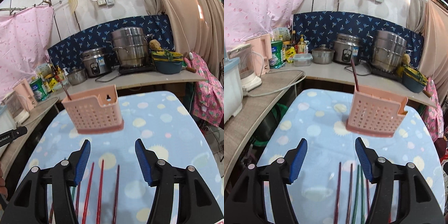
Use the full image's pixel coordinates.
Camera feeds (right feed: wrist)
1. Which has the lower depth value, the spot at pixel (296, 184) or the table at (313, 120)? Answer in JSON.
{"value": "spot at pixel (296, 184)"}
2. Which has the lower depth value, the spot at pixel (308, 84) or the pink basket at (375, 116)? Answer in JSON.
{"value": "pink basket at (375, 116)"}
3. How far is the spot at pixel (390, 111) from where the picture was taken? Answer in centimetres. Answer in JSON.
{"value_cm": 28}
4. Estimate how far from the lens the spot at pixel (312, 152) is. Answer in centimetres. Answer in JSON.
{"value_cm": 28}
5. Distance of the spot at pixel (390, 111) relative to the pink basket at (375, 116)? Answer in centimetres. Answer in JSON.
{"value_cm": 5}
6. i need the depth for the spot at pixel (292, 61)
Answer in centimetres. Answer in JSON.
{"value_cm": 76}
